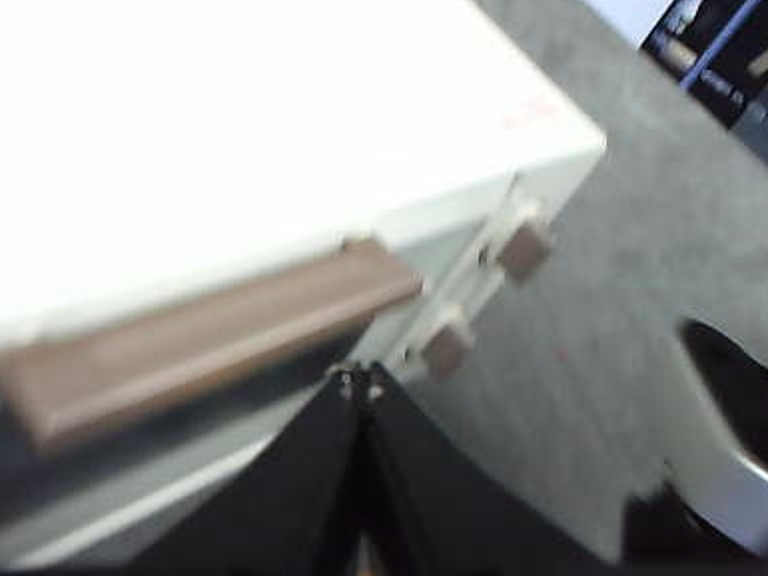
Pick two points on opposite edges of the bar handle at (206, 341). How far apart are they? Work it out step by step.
Actual size ≈ 2.6 cm
Endpoints: (192, 297), (221, 384)
Size in pixels = √((221 - 192)² + (384 - 297)²) = 92 px
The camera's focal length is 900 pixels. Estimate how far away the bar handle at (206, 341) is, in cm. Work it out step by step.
Depth = focal length · actual size / size in pixels = 900 · 2.6 / 92 = 25.4 cm
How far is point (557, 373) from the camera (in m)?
0.59
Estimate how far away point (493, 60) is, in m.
0.41
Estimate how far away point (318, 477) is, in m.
0.10
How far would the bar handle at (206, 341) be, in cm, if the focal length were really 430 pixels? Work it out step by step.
Depth = focal length · actual size / size in pixels = 430 · 2.6 / 92 = 12.2 cm
